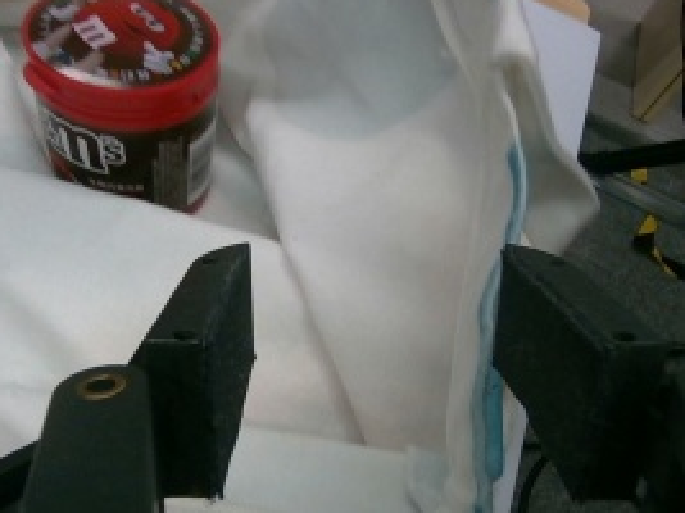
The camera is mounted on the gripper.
camera-to-pixel (24,301) distance: 16.6 cm.
real distance pixel (29,147) to pixel (193,211): 6.6 cm.
pixel (29,147) depth: 20.4 cm.
deeper of pixel (242,137) and pixel (60,452): Pixel (242,137).
